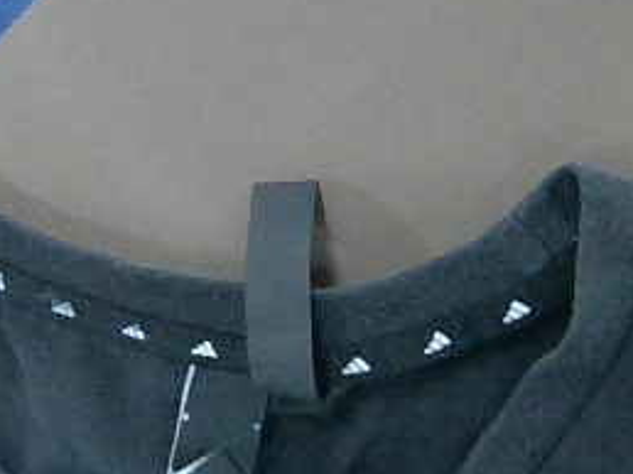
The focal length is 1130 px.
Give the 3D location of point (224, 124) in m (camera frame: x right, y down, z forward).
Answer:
(-0.023, -0.028, 0.283)

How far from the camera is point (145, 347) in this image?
292 millimetres

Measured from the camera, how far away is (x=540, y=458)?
280 mm

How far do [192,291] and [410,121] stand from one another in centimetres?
6.8

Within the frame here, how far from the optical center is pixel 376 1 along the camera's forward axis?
0.273 meters

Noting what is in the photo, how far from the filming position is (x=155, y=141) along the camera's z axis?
11.23 inches

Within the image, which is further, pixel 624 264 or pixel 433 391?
pixel 433 391

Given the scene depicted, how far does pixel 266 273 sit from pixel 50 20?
0.279ft

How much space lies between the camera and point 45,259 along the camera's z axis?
289 mm

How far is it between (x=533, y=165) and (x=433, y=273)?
3.5 centimetres

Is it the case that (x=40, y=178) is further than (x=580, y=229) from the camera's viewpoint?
Yes

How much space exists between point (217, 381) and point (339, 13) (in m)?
0.097

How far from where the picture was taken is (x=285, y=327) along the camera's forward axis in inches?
10.89

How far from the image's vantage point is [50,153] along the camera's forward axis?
28.9cm

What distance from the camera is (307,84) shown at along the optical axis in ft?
0.913

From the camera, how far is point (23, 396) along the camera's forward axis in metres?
0.299

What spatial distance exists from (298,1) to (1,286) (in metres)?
0.107

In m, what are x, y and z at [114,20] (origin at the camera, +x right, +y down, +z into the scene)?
(-0.051, -0.055, 0.281)

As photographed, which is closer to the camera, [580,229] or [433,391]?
[580,229]

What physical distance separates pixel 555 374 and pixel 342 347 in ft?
0.161

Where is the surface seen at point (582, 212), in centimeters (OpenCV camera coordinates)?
(5.8, -0.6, 26.1)
